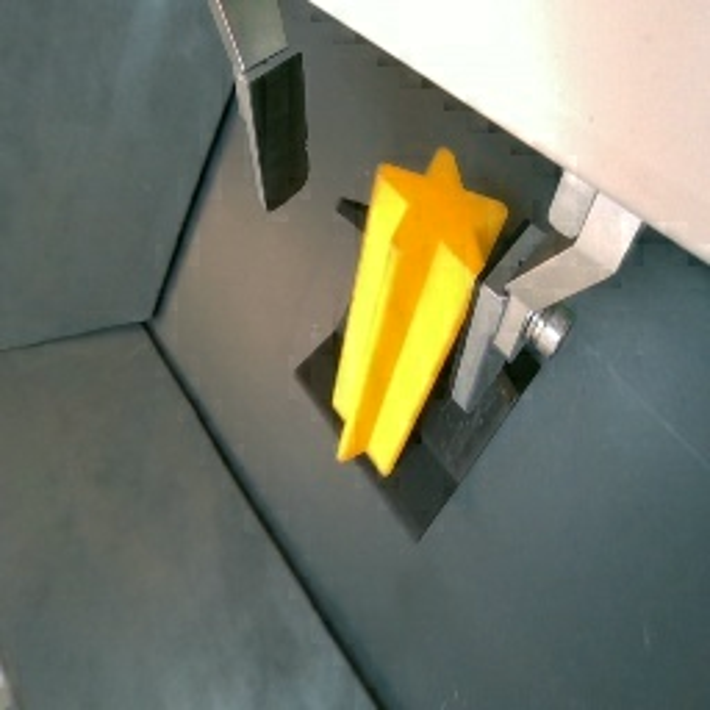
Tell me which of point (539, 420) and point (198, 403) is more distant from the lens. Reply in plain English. Point (198, 403), by depth.
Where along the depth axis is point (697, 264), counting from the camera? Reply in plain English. The depth is 21.8 cm.
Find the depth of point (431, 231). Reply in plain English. 16.1 cm.
